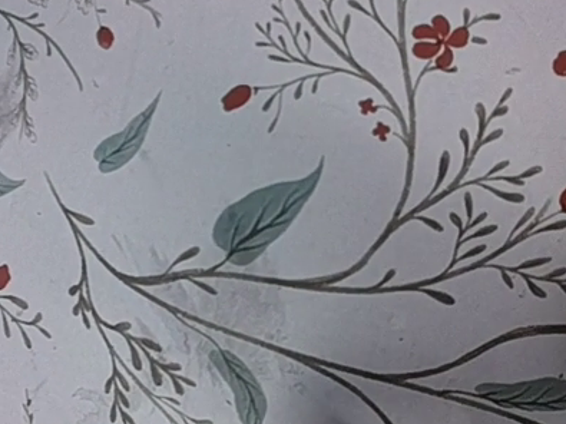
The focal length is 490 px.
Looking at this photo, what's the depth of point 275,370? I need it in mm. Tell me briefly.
About 113mm.
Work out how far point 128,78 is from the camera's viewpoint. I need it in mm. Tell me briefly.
That's 128mm.
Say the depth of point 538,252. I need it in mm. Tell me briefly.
95mm, roughly.
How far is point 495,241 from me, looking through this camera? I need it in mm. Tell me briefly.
That's 98mm.
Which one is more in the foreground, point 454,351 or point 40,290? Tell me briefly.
Point 454,351 is nearer the lens.
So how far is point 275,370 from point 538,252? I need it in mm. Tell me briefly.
approx 66mm
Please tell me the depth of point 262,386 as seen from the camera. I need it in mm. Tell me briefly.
Its depth is about 114mm.
